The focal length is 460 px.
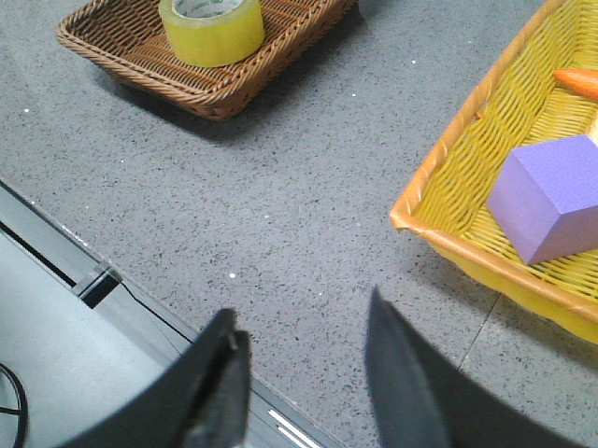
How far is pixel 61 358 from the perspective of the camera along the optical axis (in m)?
1.233

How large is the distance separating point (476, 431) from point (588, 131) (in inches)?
17.05

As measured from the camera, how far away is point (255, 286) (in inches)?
14.28

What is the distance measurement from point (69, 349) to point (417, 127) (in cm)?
116.7

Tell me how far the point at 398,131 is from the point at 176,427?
420 mm

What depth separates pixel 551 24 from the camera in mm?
439

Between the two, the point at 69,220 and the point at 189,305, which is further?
the point at 69,220

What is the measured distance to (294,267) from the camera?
370 millimetres

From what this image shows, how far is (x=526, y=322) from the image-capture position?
0.326m

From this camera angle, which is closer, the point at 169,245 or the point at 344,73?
the point at 169,245

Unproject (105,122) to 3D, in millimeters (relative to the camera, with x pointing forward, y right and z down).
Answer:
(500, -206, -98)

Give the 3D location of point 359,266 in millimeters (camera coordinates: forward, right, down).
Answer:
(364, 50, 42)

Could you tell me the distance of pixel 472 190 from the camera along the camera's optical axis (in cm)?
35.8

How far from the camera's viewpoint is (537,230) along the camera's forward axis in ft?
1.007

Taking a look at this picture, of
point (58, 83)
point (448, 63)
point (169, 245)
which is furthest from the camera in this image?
point (58, 83)

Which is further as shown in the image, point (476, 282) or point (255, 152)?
point (255, 152)

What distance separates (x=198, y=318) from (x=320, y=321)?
0.303ft

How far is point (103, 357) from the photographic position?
1.224m

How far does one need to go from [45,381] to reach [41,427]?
0.115m

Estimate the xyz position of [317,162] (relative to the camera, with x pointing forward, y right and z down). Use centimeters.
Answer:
(43.7, 2.0, -4.8)

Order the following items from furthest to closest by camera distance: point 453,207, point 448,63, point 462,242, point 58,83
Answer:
1. point 58,83
2. point 448,63
3. point 453,207
4. point 462,242

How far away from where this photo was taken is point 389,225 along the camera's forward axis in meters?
0.386

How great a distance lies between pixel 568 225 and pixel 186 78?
400 millimetres
